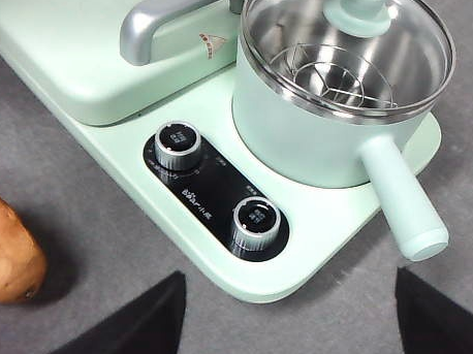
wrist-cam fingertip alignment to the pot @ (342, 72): right by 4.4 centimeters / up by 0.9 centimeters
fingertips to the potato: 25.6 centimeters
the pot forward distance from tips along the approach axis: 29.6 centimeters
